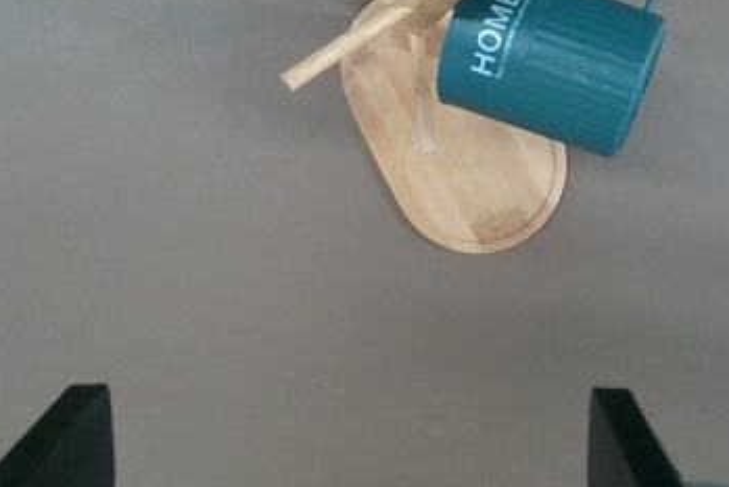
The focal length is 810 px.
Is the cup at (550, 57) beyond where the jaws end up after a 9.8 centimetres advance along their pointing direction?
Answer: yes
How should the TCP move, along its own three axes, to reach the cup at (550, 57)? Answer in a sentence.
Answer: The hand-frame displacement from the fingertips to the cup at (550, 57) is 0.082 metres right, 0.077 metres up and 0.234 metres forward.
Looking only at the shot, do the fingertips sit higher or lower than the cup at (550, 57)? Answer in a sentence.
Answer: In the shot, the fingertips appear lower than the cup at (550, 57).
